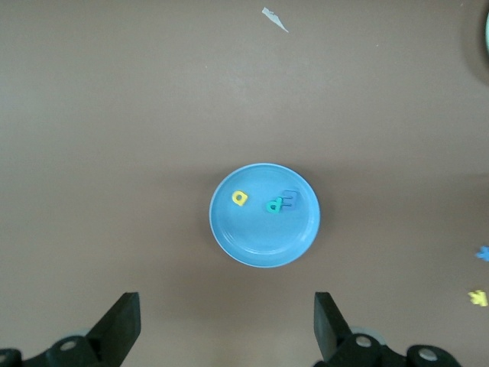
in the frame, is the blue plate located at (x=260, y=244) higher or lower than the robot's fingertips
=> higher
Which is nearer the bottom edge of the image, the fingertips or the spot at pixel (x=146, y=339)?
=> the spot at pixel (x=146, y=339)
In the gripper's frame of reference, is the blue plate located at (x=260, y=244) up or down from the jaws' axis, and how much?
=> down 82 millimetres
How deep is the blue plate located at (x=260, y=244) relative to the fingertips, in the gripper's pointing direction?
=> approximately 395 millimetres
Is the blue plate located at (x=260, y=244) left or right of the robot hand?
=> right
